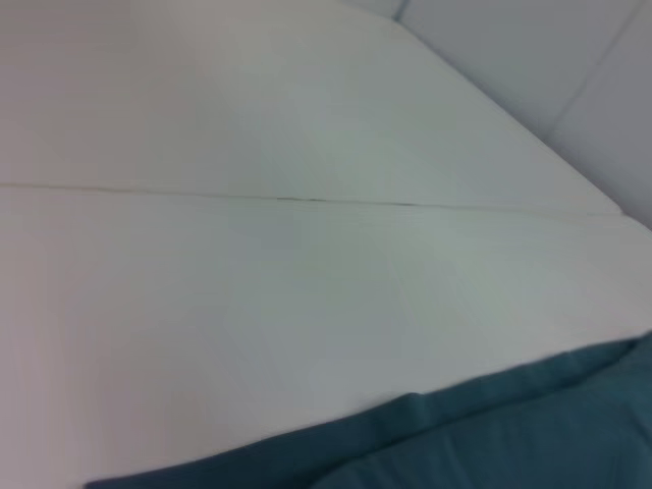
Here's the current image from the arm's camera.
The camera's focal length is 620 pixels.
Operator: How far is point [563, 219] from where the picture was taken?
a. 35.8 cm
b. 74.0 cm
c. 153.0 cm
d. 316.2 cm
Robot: b. 74.0 cm
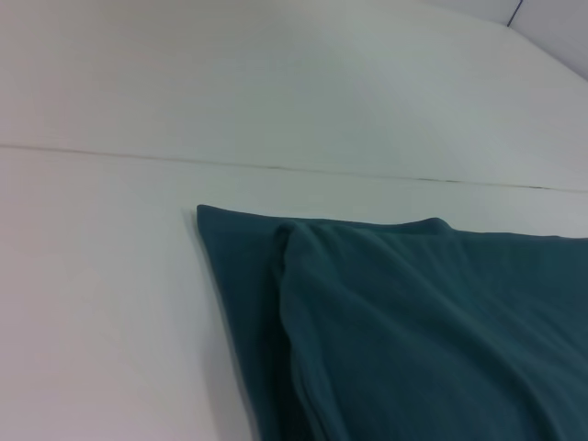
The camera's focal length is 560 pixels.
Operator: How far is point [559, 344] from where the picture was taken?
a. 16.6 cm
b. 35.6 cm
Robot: b. 35.6 cm
